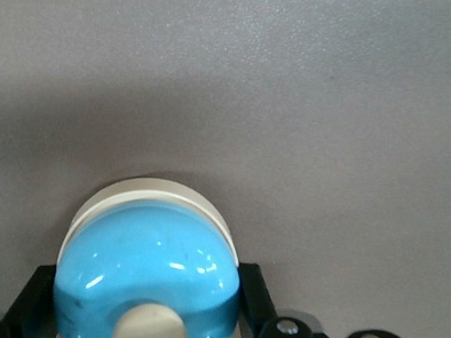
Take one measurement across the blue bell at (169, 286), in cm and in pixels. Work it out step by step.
True size ≈ 5.3 cm
Edge pixels: (55, 277), (239, 292)
Size in the image = √((239 - 55)² + (292 - 277)²) = 185 px
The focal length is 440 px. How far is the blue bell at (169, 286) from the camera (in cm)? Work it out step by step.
Distance = focal length · true size / size in the image = 440 · 5.3 / 185 = 12.6 cm
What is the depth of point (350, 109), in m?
0.16
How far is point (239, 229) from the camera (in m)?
0.16
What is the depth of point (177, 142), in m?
0.16
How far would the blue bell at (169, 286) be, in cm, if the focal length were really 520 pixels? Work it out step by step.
Distance = focal length · true size / size in the image = 520 · 5.3 / 185 = 14.9 cm
